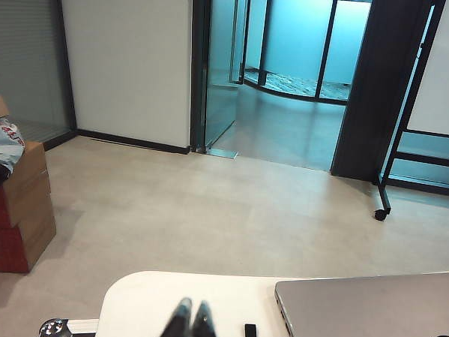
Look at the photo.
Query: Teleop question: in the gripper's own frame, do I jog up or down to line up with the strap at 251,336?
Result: It's down in the gripper's frame.
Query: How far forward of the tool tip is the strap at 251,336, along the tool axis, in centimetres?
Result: Still 17.7 cm.
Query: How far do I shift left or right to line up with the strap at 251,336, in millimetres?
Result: About 36 mm right.
